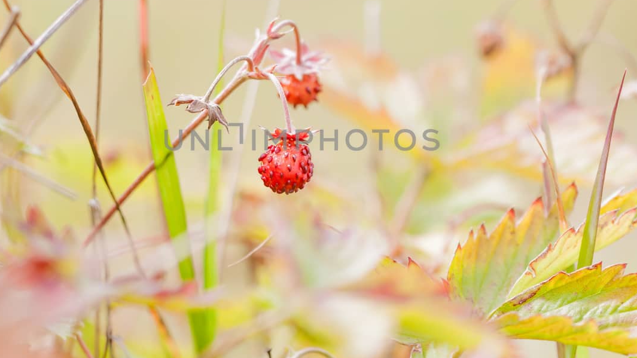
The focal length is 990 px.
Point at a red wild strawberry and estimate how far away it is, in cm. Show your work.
Location: (299, 74)
Edges: (292, 50), (307, 104)
Apparent span = sqrt((307 - 292)**2 + (104 - 50)**2) = 56 px
Real span ~ 1.3 cm
Depth = focal length * real span / apparent span = 990 * 1.3 / 56 = 23.0 cm
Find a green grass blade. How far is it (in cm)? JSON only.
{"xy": [212, 225], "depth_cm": 23.0}
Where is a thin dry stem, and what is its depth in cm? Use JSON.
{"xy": [60, 85], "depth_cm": 19.9}
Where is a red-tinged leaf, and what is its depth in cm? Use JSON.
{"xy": [593, 311], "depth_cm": 18.0}
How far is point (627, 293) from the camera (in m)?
0.18
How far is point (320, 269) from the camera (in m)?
0.13
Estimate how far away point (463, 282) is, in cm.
18.5
